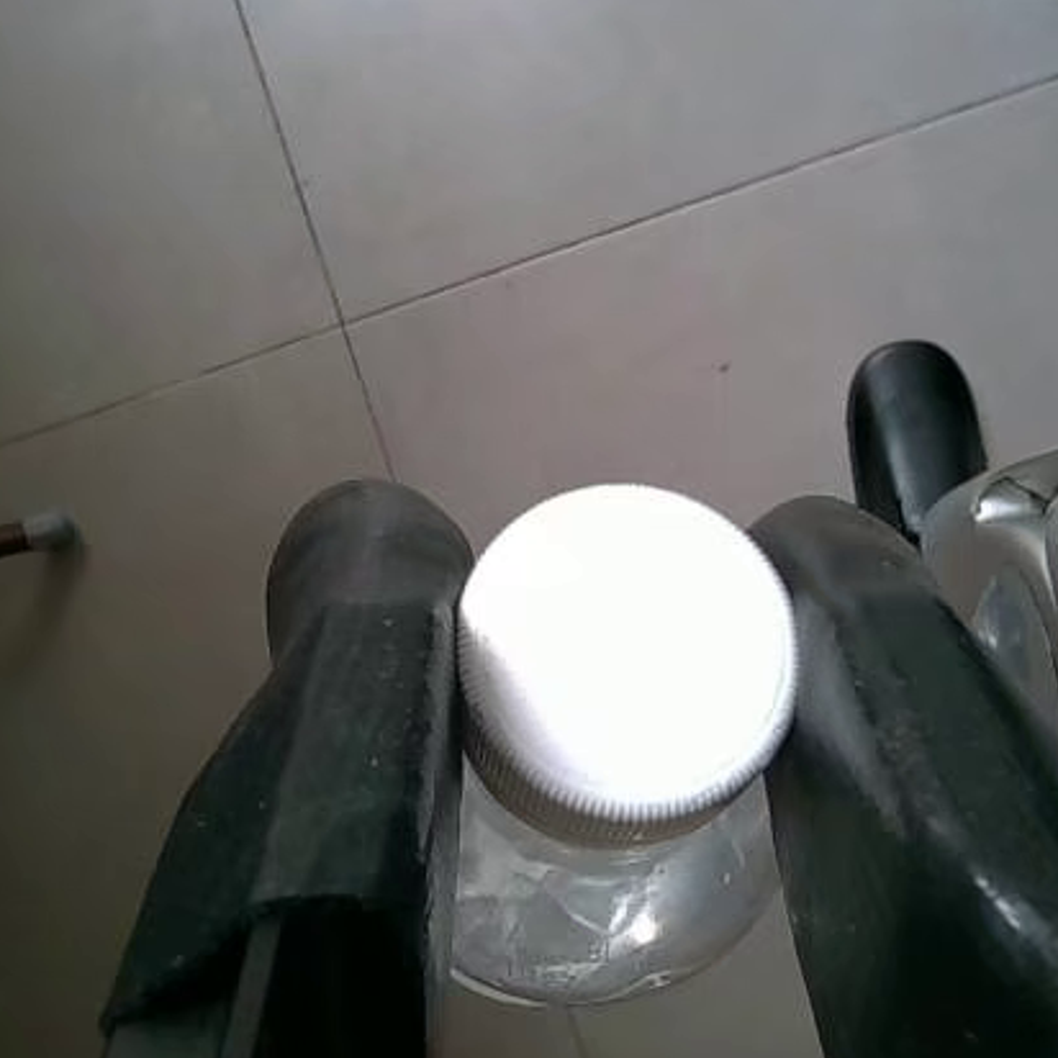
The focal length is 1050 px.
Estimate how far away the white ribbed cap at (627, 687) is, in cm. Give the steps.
True size ~ 2.9 cm
Endpoints: (627, 486), (627, 841)
Size in the image = 841 - 486 = 355 px
Depth = focal length * true size / size in the image = 1050 * 2.9 / 355 = 8.6 cm
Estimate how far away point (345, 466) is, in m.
0.703
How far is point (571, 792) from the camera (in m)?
0.076
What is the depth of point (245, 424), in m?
0.713
